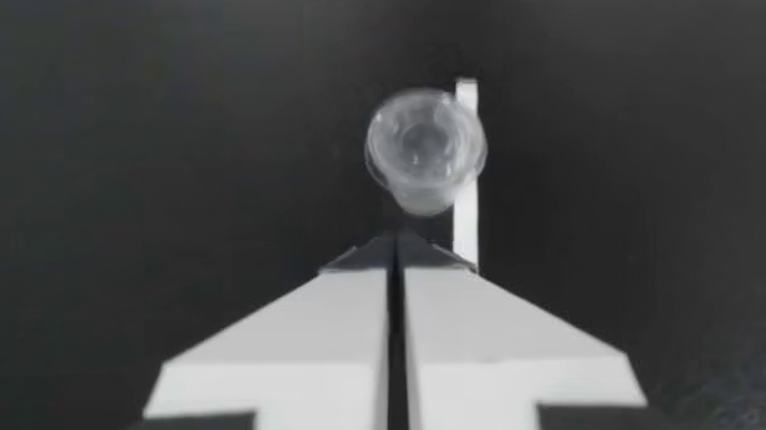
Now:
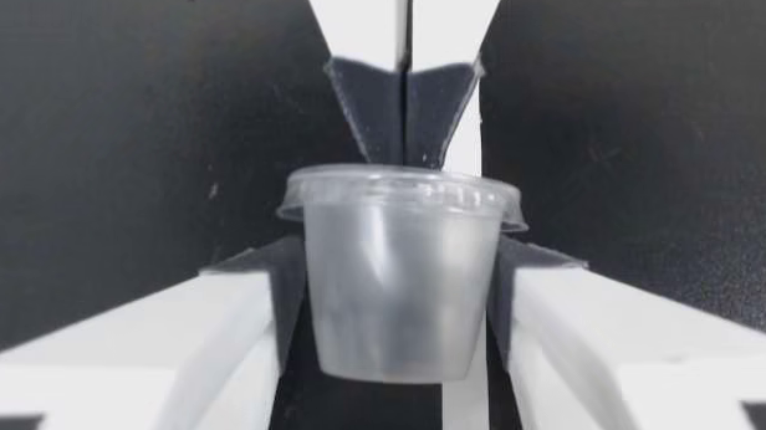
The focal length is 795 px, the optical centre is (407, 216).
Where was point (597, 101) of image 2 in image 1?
[538, 114]
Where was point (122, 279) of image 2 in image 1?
[295, 192]
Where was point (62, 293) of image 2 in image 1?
[265, 198]
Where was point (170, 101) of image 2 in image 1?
[316, 110]
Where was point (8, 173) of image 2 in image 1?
[234, 142]
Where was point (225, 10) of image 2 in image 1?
[344, 66]
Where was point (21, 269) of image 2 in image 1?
[244, 187]
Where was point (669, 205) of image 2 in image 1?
[572, 164]
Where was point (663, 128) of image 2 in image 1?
[571, 127]
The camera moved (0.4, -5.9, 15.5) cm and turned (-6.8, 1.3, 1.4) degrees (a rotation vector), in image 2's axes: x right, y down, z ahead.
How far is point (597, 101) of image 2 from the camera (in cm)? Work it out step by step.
Same point in image 1: (538, 114)
Lens distortion: small
Corrected for the turn = (538, 114) rotated by (6.8, -1.3, -1.4) degrees = (519, 14)
Shift in y = 14 - 101 = -87 px
Pixels from centre = 14 - 216 = -202 px
Depth = (focal length * move down - pixels from centre * move ahead) / shift = (795 * (-5.9) - (-202) * 15.5) / (-87) = (-4690.5 - (-3131)) / (-87) = -1559.5 / (-87) = 17.9 cm
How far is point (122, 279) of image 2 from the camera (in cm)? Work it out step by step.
Same point in image 1: (295, 192)
Lens distortion: small
Corrected for the turn = (295, 192) rotated by (6.8, -1.3, -1.4) degrees = (274, 100)
Shift in y = 100 - 279 = -179 px
Pixels from centre = 100 - 216 = -116 px
Depth = (focal length * move down - pixels from centre * move ahead) / shift = (795 * (-5.9) - (-116) * 15.5) / (-179) = (-4690.5 - (-1798)) / (-179) = -2892.5 / (-179) = 16.2 cm
